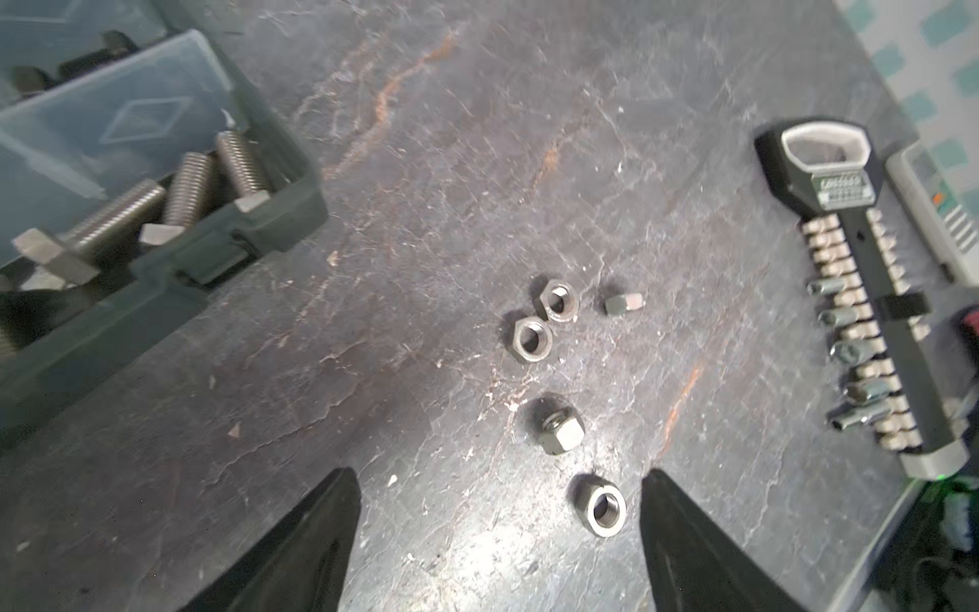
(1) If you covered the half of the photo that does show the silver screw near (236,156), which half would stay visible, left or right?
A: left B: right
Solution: B
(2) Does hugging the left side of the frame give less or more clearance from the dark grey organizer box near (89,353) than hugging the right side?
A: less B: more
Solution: A
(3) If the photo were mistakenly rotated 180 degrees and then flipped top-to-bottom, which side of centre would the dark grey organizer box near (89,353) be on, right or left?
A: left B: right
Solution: B
